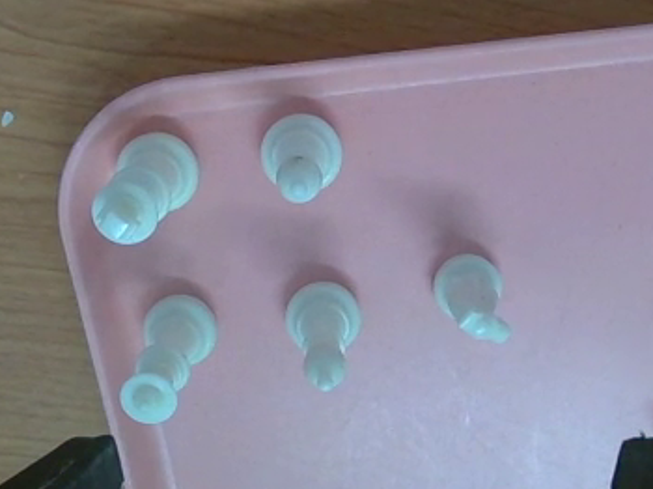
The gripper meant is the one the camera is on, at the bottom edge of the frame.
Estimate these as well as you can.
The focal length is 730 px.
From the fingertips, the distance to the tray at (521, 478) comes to 13.5 centimeters.
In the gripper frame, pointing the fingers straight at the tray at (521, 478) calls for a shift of 4.5 centimeters to the right and 8.8 centimeters down.
